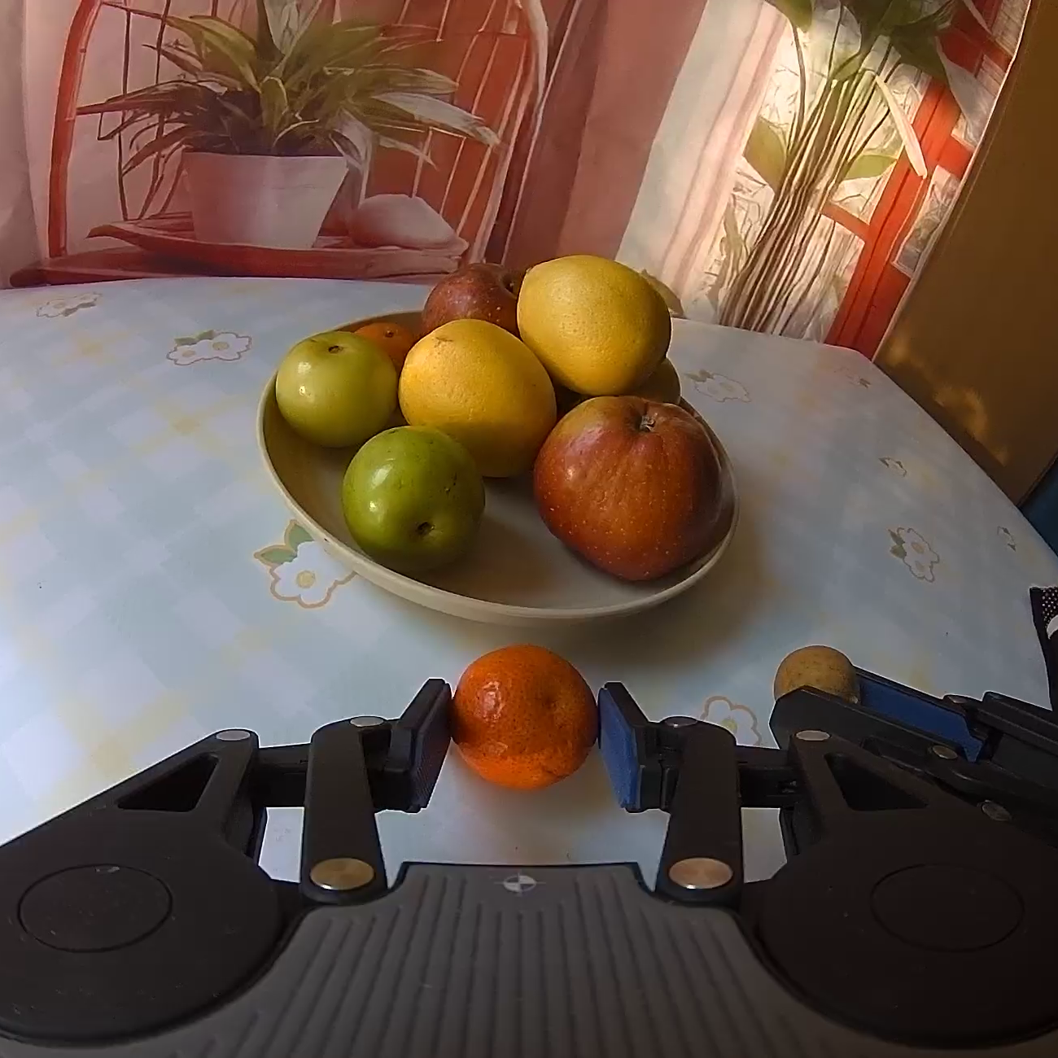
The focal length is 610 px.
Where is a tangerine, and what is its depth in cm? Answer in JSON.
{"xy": [522, 706], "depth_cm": 13.8}
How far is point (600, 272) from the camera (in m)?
0.213
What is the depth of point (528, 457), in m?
0.220
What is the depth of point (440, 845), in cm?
14.7
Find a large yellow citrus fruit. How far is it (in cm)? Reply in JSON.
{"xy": [594, 321], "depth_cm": 21.0}
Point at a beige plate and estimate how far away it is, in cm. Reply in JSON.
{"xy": [517, 578], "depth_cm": 21.2}
